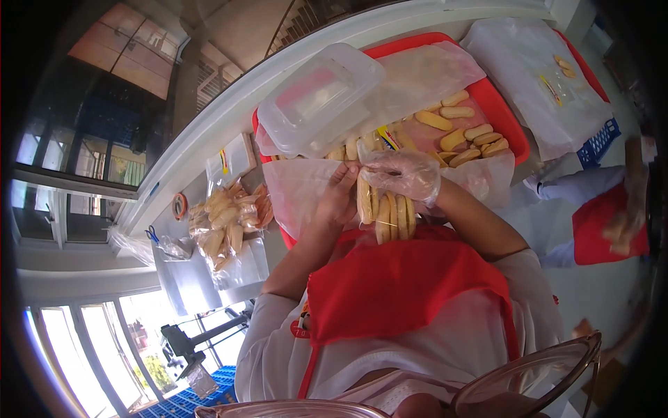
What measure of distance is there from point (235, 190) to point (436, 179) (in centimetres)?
55.0

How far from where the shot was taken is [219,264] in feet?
1.913

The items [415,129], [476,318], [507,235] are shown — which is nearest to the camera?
[476,318]

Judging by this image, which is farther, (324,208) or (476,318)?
(324,208)

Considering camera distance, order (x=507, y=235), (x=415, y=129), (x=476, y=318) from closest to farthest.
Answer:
(x=476, y=318) → (x=507, y=235) → (x=415, y=129)

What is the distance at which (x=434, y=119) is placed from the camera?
469 mm

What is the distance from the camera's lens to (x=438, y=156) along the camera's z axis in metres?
0.443

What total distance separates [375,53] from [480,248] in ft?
1.666

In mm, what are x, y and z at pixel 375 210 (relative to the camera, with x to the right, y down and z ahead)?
(59, 0, 336)

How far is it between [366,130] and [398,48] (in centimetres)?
26.4

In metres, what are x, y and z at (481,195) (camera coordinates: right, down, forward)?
(0.273, -0.030, 0.340)

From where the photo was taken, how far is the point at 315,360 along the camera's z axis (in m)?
0.182

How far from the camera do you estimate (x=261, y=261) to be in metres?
0.590

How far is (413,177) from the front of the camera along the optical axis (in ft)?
0.955

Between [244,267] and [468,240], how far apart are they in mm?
599

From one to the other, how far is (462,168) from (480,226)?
12.3 cm

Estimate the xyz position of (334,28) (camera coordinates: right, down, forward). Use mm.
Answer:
(-12, -507, 432)

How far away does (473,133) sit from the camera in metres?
0.430

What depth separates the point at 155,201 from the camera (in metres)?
0.700

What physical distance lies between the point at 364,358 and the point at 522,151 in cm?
48.5

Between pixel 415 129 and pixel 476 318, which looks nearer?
pixel 476 318

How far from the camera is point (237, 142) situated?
606 mm
